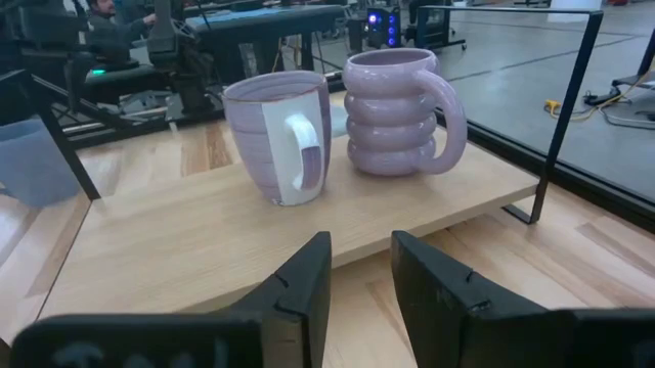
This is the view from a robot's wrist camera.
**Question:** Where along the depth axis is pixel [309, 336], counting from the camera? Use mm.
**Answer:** roughly 65 millimetres

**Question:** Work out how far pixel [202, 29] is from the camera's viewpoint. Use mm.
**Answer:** roughly 890 millimetres

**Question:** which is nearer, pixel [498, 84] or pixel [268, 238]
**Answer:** pixel [268, 238]

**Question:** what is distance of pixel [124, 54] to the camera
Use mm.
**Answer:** roughly 477 millimetres

